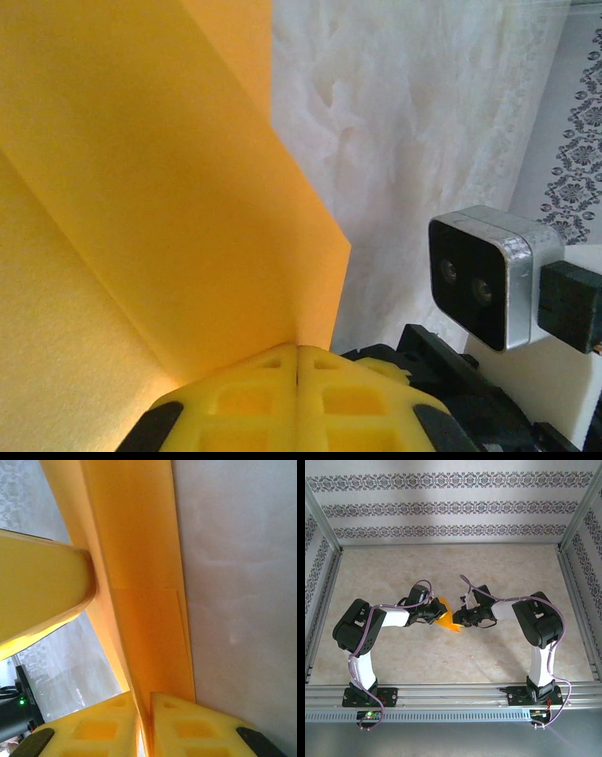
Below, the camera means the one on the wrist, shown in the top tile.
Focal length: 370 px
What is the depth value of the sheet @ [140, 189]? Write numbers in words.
six centimetres
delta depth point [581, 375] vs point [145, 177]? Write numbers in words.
six centimetres
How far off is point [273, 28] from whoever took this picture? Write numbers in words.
nine centimetres
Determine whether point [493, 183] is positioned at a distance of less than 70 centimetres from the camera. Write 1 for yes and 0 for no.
1
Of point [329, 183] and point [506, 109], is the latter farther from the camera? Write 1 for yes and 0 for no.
1
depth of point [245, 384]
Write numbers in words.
seven centimetres
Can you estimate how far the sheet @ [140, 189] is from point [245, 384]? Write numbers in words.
four centimetres
